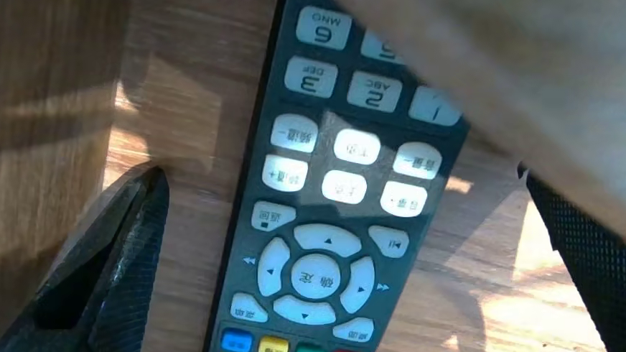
[INFO] remote pixel: x=324, y=228
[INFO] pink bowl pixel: Not found.
[INFO] d(point x=376, y=287, point x=190, y=54): 8.1 centimetres.
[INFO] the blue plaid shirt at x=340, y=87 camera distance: Not in view.
